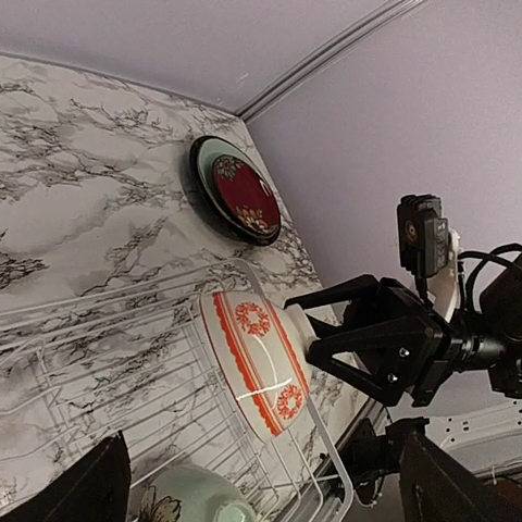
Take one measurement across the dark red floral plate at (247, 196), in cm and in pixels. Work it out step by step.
Physical span ~ 16.4 cm
Edges: (214, 161), (278, 230)
Span in the image = sqrt((278 - 214)**2 + (230 - 161)**2) = 94 px
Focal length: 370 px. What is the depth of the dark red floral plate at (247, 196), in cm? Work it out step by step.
Depth = focal length * physical span / span in the image = 370 * 16.4 / 94 = 64.6 cm
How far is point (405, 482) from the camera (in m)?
0.086
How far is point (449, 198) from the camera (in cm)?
64.5
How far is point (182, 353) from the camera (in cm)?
41.7
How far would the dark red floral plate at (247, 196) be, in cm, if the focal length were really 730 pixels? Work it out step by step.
Depth = focal length * physical span / span in the image = 730 * 16.4 / 94 = 127.4 cm
